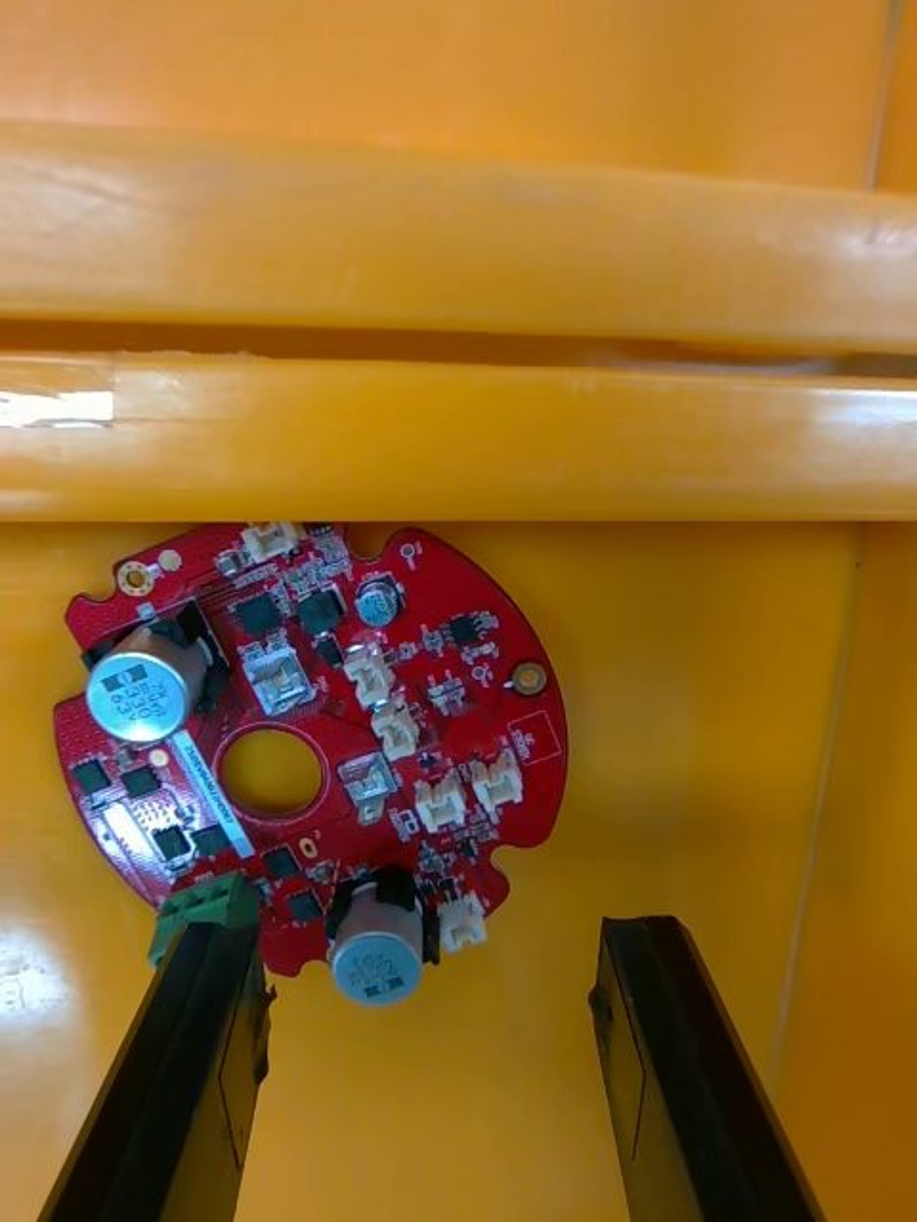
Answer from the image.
How wide does the capacitor at <144, 684> measure in inches?
Answer: Edge to edge, the capacitor at <144, 684> spans 0.6 inches.
Depth reading at the capacitor at <144, 684> in inches?
Answer: From the lens, the capacitor at <144, 684> is about 4.5 inches away.
